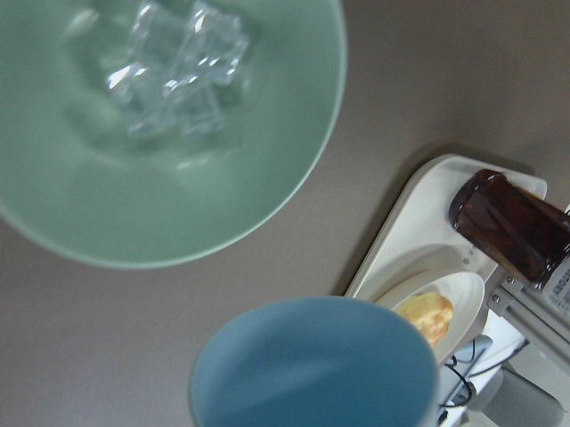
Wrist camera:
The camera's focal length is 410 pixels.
In this image, the depth of the surface at (x=370, y=106) is roughly 10 in.
Along the camera's viewing axis, the surface at (x=503, y=63) is 12 in out.
Of the surface at (x=126, y=396) and the surface at (x=272, y=44), the more remote from the camera is the surface at (x=126, y=396).
Along the camera's viewing axis, the surface at (x=29, y=250) is 8 in out.
